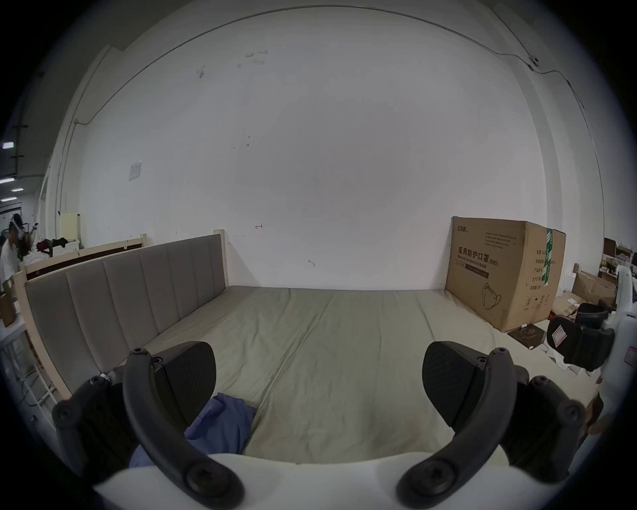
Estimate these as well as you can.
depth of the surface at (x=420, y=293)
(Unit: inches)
I'd estimate 42.0in.
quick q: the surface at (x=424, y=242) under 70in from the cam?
Yes
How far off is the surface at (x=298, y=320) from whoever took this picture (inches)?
It's 30.6in away.
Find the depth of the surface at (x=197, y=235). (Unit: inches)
Roughly 46.2in from the viewpoint.
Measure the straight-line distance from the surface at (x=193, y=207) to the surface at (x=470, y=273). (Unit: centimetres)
About 184.2cm.
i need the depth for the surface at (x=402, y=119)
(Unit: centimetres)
Approximately 92.8cm.
